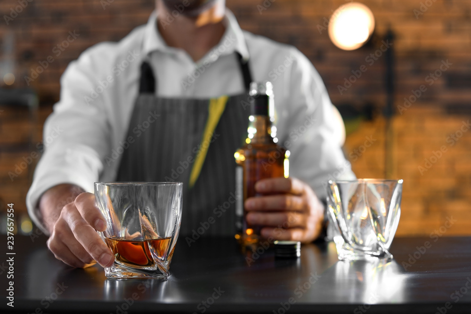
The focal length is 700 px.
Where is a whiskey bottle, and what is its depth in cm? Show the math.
Position in the image: (258, 159)
Edge pixels: (245, 247), (268, 82)
Size in the image = √((268 - 245)² + (247 - 82)²) = 167 px
Real size ≈ 22.3 cm
Distance = focal length × real size / size in the image = 700 × 22.3 / 167 = 93.5 cm
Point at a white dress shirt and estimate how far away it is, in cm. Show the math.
Position in the image: (182, 77)
Edge pixels: (47, 120), (328, 96)
Size in the image = √((328 - 47)² + (120 - 96)²) = 282 px
Real size ≈ 52.6 cm
Distance = focal length × real size / size in the image = 700 × 52.6 / 282 = 130.6 cm
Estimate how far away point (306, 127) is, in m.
1.29
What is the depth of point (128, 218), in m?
0.73
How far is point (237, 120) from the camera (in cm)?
123.7
